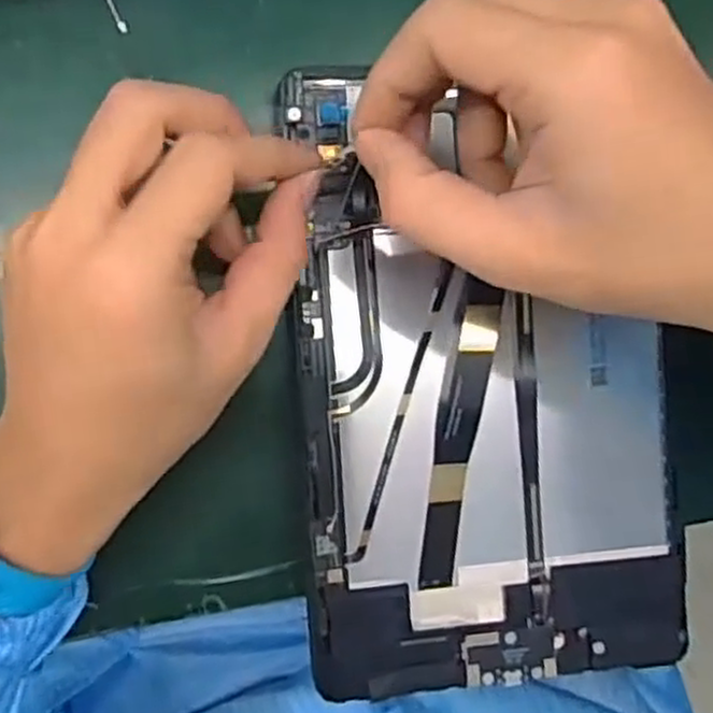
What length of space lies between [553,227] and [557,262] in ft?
0.035

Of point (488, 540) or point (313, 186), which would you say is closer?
point (313, 186)

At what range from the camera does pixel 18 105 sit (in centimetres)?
31.9

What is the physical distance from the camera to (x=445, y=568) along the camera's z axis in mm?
324

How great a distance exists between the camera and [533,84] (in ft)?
0.650

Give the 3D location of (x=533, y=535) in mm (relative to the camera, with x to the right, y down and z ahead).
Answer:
(70, 71, 328)

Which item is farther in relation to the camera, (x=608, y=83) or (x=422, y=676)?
(x=422, y=676)

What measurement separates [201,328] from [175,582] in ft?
0.456

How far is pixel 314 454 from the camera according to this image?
314 millimetres

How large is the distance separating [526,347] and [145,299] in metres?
0.161

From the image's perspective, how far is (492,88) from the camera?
0.206 metres

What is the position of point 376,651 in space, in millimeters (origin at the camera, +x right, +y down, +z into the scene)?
(8, 113, 319)

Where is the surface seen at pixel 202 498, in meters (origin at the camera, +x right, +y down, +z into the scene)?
(-0.068, 0.063, 0.361)

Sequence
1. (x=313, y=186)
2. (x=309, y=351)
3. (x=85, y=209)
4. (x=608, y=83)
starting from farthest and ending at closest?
(x=309, y=351)
(x=313, y=186)
(x=85, y=209)
(x=608, y=83)

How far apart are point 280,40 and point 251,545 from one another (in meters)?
0.219

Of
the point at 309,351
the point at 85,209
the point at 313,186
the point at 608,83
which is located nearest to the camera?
the point at 608,83

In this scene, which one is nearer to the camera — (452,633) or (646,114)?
(646,114)

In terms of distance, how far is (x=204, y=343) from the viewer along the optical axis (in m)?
0.247

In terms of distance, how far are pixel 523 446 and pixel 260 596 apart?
0.123m

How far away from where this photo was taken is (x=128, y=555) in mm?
351

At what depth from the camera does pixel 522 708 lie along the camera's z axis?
342mm

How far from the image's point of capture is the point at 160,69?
324 millimetres

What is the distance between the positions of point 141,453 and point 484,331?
13.6 cm
